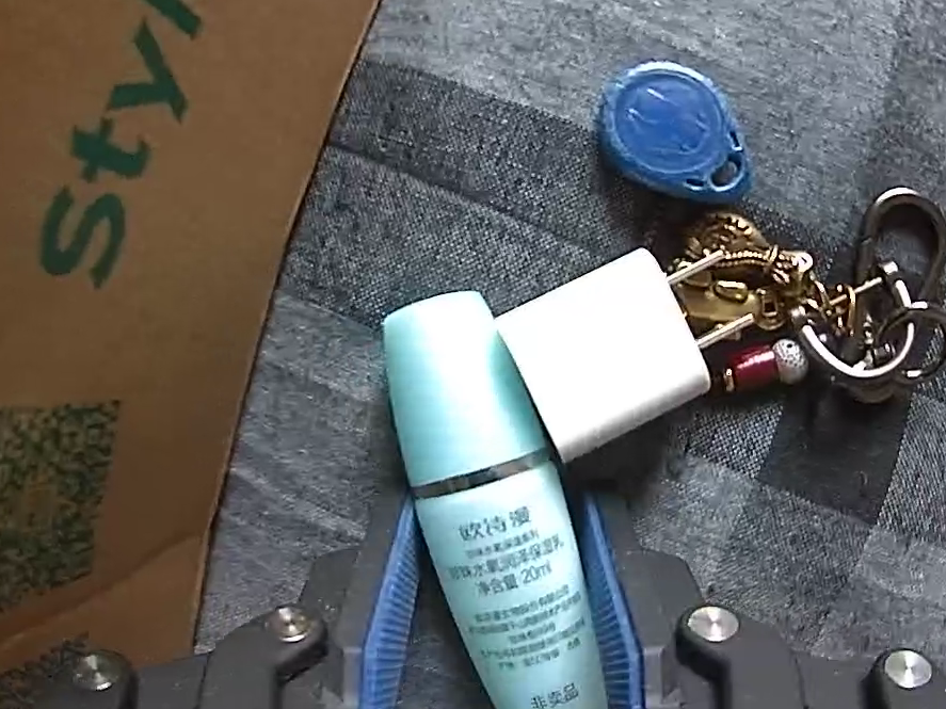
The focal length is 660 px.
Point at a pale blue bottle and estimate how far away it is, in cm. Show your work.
Location: (475, 449)
Edge pixels: (426, 546), (567, 507)
Span in the image = sqrt((567 - 426)**2 + (546 - 507)**2) = 146 px
Real span ~ 2.5 cm
Distance from the camera = focal length * real span / span in the image = 660 * 2.5 / 146 = 11.3 cm
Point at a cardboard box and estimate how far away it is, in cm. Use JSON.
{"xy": [31, 54], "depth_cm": 5.2}
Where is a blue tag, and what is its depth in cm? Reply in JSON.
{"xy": [664, 122], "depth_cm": 11.9}
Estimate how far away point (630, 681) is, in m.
0.074
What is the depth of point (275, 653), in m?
0.072
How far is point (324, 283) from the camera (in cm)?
13.2
